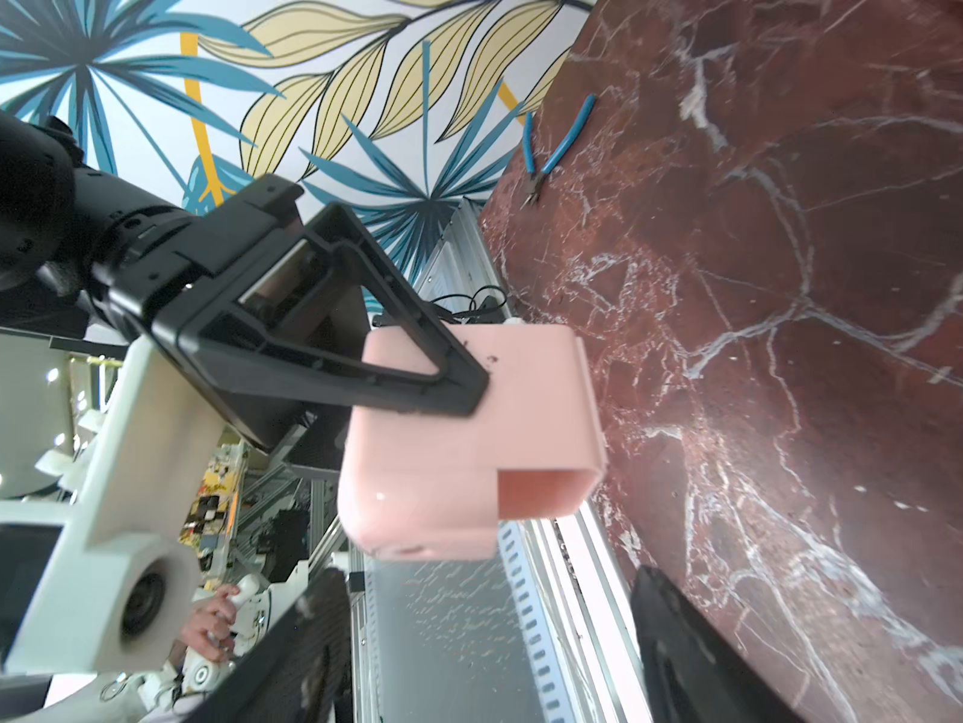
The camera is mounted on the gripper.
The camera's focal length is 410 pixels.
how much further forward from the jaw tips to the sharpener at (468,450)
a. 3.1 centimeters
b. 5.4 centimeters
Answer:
a.
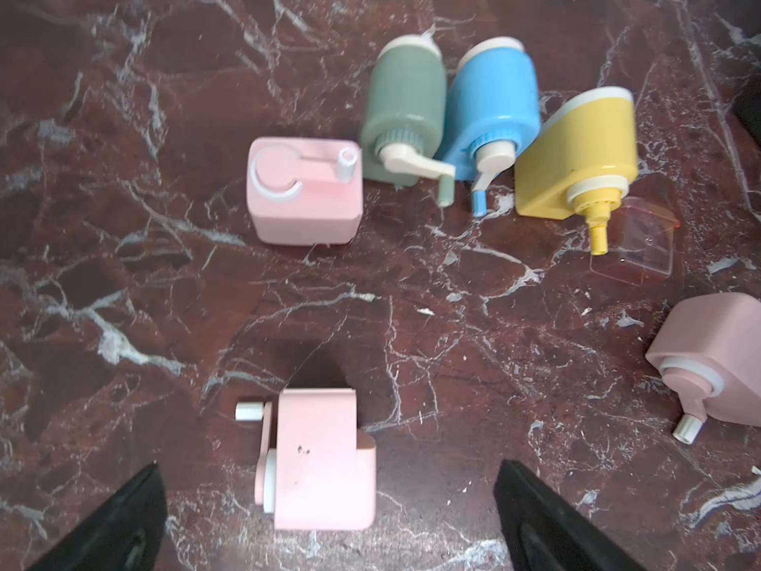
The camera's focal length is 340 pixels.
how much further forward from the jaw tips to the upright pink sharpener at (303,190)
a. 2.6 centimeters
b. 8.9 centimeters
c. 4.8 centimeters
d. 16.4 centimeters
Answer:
d.
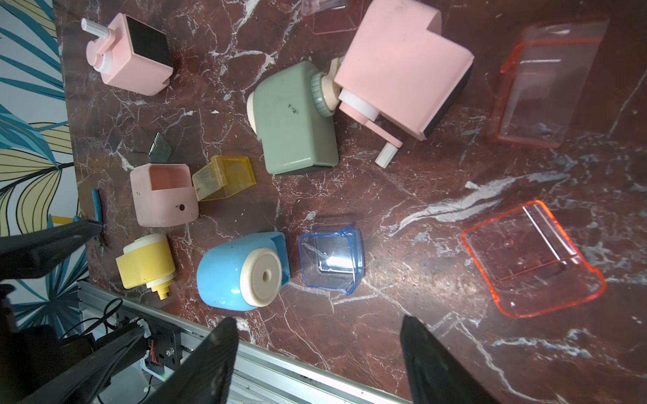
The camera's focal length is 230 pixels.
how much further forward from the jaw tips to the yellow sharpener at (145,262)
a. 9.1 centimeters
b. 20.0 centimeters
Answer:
b.
